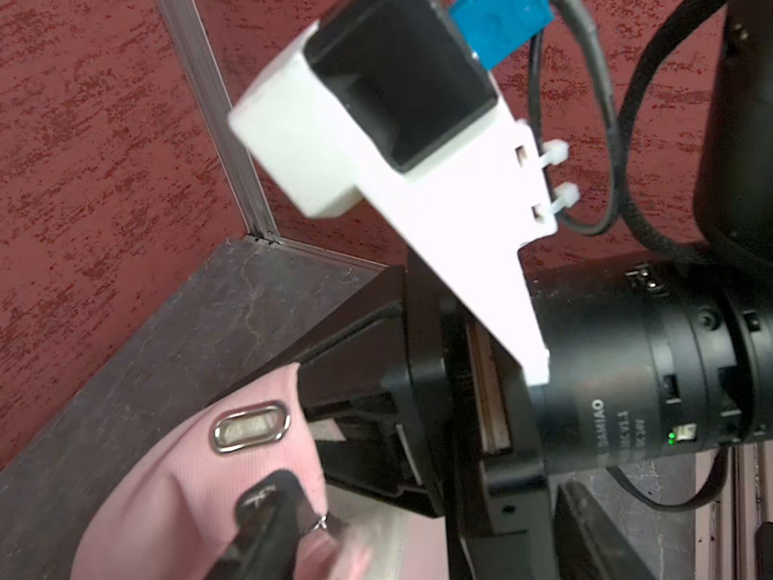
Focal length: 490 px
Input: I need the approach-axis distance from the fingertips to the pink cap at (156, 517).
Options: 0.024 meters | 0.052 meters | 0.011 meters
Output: 0.024 meters
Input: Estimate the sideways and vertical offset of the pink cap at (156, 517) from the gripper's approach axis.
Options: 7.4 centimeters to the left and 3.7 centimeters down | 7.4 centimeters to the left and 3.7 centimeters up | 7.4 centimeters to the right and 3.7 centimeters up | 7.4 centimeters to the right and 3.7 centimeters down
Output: 7.4 centimeters to the left and 3.7 centimeters down
